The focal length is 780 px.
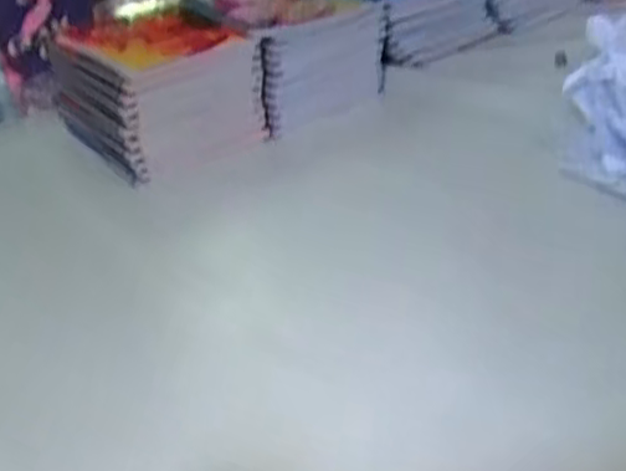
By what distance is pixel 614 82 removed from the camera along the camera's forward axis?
2.210 ft

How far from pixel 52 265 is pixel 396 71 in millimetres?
466

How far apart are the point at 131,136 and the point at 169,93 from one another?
0.06 meters

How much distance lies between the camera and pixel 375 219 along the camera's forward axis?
72.7 cm

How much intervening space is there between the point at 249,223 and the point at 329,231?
0.274 feet

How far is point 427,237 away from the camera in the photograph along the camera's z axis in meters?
0.70

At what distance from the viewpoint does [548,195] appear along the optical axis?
2.227 feet

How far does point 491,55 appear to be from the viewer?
972 millimetres

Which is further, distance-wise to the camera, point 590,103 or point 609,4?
point 609,4

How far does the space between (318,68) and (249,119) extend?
99mm

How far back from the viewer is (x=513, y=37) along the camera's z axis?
3.322 ft

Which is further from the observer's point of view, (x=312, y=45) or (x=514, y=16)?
(x=514, y=16)

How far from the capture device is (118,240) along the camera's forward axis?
75.9cm

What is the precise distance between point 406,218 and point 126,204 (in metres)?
0.28

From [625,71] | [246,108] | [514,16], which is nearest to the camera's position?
[625,71]

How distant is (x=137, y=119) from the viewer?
758mm

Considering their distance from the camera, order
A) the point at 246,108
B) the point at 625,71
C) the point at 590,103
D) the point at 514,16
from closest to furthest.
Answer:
1. the point at 625,71
2. the point at 590,103
3. the point at 246,108
4. the point at 514,16

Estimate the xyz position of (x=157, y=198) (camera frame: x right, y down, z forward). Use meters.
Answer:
(-0.158, -0.038, 0.785)

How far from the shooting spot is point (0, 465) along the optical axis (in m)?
0.49

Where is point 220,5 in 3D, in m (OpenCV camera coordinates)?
(-0.105, -0.260, 0.880)

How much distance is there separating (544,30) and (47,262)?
69.9 cm

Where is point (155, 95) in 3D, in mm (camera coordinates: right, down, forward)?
(-153, -137, 758)

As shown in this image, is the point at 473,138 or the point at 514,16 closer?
the point at 473,138
